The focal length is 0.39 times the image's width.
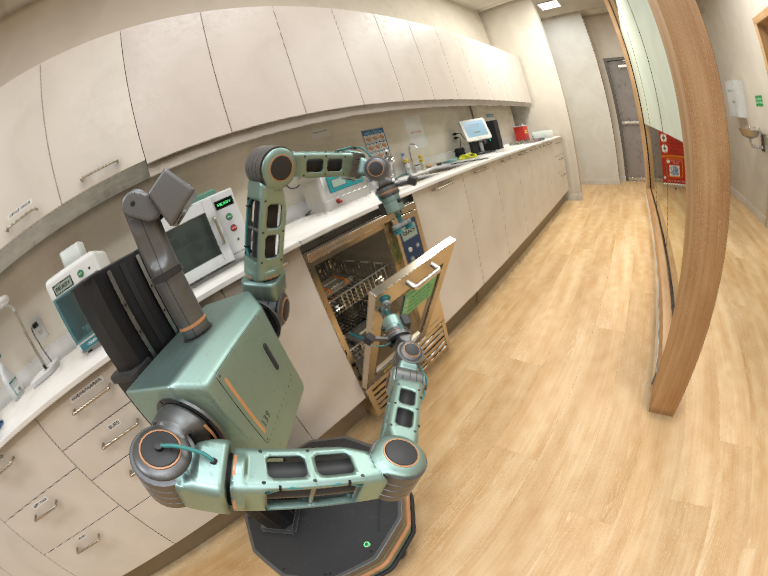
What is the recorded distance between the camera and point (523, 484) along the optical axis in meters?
0.825

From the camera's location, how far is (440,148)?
95.59 inches

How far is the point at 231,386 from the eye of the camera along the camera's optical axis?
0.431 m

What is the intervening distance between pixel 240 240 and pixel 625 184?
5.353m

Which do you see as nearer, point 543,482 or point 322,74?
point 543,482

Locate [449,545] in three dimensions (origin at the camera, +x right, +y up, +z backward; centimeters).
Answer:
(21.5, -84.6, -71.0)

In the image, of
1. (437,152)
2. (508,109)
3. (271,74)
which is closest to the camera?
(271,74)

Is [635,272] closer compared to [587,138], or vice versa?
[635,272]

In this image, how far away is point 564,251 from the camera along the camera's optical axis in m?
2.269

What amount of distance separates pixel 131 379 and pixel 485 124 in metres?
2.958

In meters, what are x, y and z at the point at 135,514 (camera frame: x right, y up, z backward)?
(-0.900, -0.821, -0.584)

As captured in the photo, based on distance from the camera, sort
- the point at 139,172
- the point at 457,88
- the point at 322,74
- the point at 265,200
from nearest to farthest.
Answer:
the point at 265,200
the point at 139,172
the point at 322,74
the point at 457,88

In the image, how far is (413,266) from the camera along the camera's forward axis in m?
0.926

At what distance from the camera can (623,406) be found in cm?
90.2

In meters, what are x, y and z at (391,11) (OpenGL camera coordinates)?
(0.066, 2.451, -1.848)

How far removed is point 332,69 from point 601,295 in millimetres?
2092

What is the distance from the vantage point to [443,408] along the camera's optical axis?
1.292 m

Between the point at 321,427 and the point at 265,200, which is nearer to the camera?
the point at 265,200

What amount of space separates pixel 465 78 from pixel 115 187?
2597mm

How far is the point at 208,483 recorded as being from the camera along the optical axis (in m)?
0.273

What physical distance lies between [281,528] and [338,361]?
67.6cm

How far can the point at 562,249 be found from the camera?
7.589 ft

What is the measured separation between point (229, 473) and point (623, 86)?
5960 millimetres
